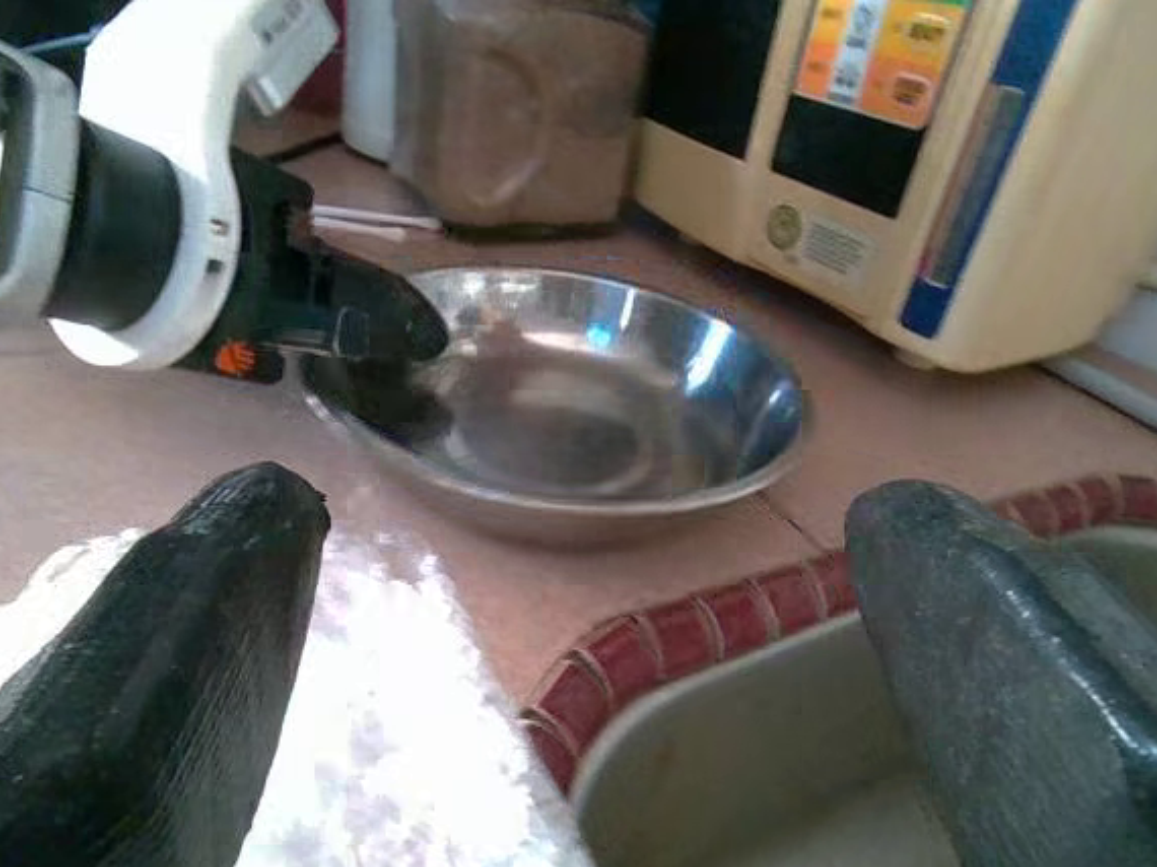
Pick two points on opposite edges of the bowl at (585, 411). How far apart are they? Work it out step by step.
Actual size ≈ 16.0 cm
Edge pixels: (303, 368), (798, 445)
Size in the image = √((798 − 303)² + (445 − 368)²) = 501 px
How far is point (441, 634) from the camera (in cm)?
14.6
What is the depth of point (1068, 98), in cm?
26.2
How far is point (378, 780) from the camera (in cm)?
12.3
